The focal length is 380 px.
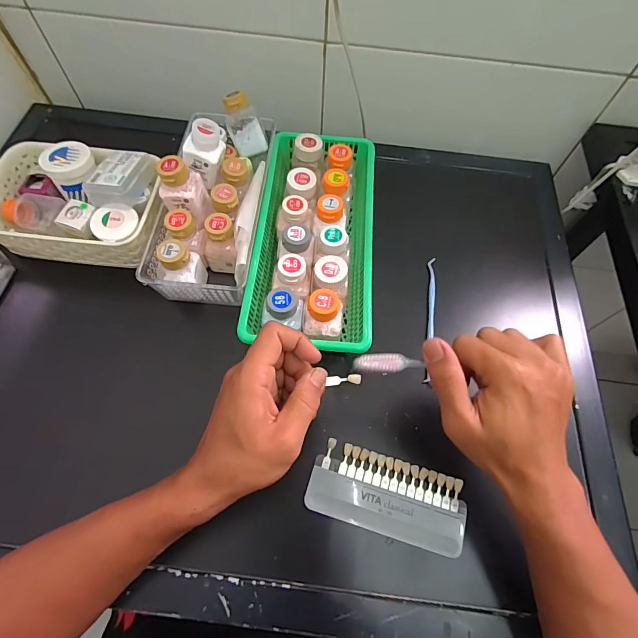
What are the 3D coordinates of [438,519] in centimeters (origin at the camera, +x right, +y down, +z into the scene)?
(11.0, 18.5, 34.6)

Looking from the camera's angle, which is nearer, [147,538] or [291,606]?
[147,538]

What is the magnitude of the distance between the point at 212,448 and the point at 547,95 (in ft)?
2.09

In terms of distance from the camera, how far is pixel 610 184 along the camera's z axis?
1.621 ft

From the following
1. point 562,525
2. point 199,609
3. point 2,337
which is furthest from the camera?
point 2,337

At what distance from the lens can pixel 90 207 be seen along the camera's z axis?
438 mm

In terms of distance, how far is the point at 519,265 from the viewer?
76.0 centimetres

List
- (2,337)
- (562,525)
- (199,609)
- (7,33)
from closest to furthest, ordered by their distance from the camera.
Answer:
(562,525), (199,609), (2,337), (7,33)

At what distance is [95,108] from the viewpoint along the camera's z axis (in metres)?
0.66

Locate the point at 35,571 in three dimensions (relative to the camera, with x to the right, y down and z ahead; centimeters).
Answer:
(-20.2, 18.0, 27.1)

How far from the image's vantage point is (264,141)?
1.585 ft

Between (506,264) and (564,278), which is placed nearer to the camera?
(564,278)

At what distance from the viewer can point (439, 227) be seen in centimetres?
82.7

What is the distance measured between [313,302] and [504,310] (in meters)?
0.58

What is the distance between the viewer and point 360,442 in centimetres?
37.9

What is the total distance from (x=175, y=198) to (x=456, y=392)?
34.5 cm

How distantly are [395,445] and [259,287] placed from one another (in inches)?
8.56

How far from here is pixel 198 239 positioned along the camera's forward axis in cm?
42.8

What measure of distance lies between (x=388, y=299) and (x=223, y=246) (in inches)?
21.04

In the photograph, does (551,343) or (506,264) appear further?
(506,264)

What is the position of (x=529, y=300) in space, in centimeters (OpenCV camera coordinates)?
(42.6, -3.7, 75.7)

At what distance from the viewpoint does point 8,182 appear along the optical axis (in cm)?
46.4

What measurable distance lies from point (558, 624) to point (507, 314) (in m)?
0.61
